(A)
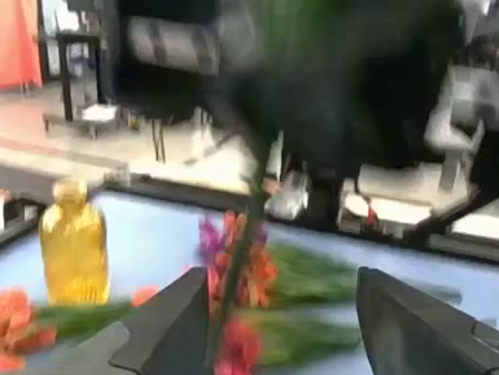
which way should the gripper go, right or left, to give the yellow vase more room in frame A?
Right
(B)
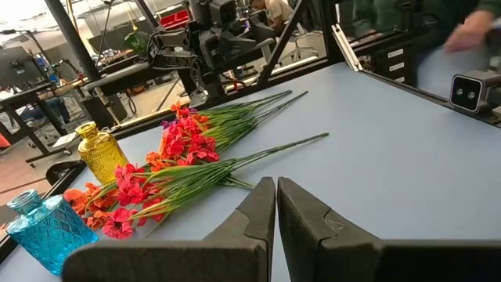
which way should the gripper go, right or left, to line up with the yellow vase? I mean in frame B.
Left
